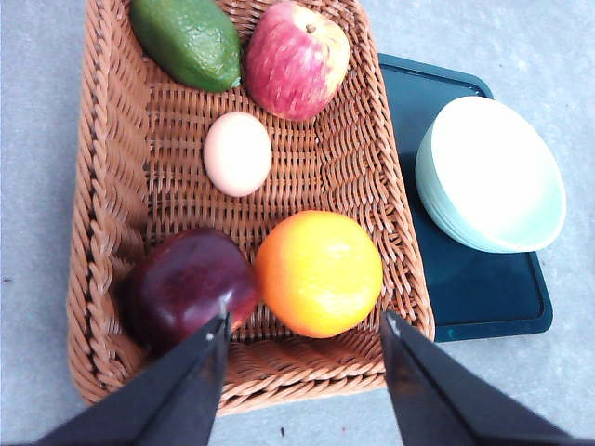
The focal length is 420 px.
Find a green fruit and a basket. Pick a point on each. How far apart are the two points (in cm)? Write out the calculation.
Green fruit: at (189, 36), depth ≈ 26.8 cm
Basket: at (145, 190), depth ≈ 26.9 cm
Gap in the image plane ≈ 10.1 cm
Depth gap = 26.9 − 26.8 = 0.1 cm
Distance = √(gap in the image plane² + depth gap²) = √(10.1² + 0.1²) = 10.1 cm
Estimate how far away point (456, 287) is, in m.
0.36
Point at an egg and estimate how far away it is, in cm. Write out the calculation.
Location: (236, 149)
Edges: (237, 111), (237, 196)
Apparent span = 196 − 111 = 85 px
Physical span ≈ 5.6 cm
Depth = focal length × physical span / apparent span = 420 × 5.6 / 85 = 27.7 cm
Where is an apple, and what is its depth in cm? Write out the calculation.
Location: (296, 62)
Edges: (250, 41), (338, 85)
Apparent span = √((338 − 250)² + (85 − 41)²) = 98 px
Physical span ≈ 6.7 cm
Depth = focal length × physical span / apparent span = 420 × 6.7 / 98 = 28.7 cm
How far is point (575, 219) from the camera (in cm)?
46.8
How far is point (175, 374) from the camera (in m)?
0.09
